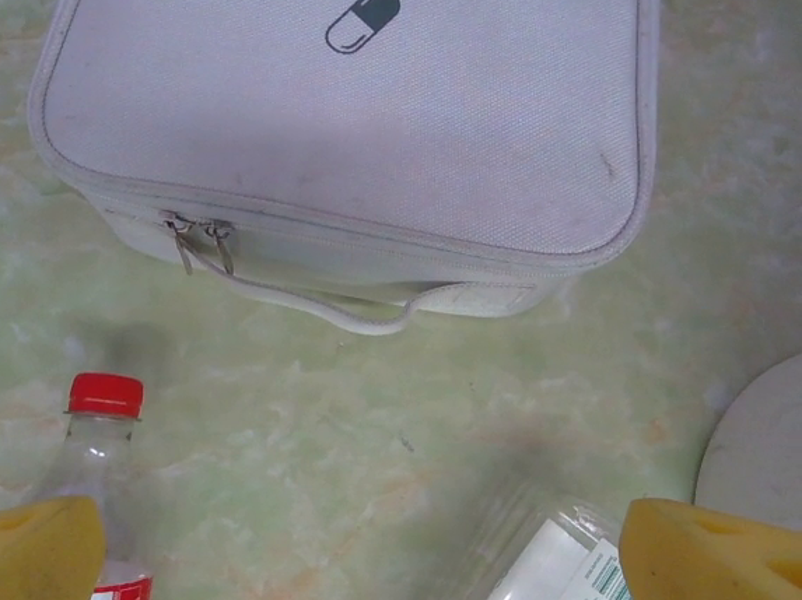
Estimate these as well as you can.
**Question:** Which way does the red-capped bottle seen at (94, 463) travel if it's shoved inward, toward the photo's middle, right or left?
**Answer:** Right

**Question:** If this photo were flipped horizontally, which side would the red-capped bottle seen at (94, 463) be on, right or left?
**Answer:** Right

